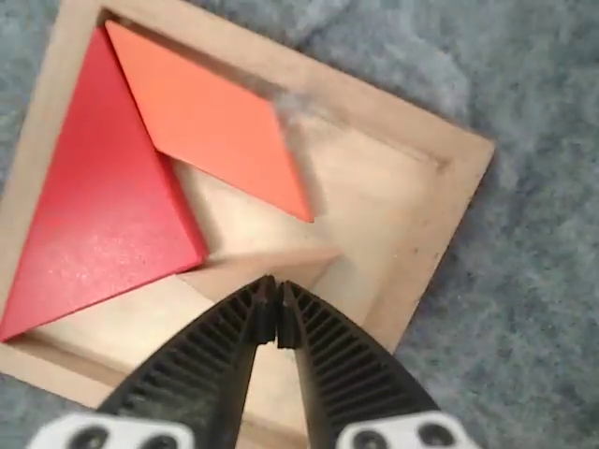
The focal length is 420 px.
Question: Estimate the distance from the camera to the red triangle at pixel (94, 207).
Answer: Around 12.5 centimeters.

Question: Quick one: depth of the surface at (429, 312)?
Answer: Estimated at 13.6 centimeters.

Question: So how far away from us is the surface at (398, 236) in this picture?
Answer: I'd say 13.0 centimeters.

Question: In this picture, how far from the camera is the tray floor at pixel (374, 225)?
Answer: 13.0 centimeters or so.

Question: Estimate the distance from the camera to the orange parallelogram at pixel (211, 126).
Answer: It's about 11.9 centimeters away.

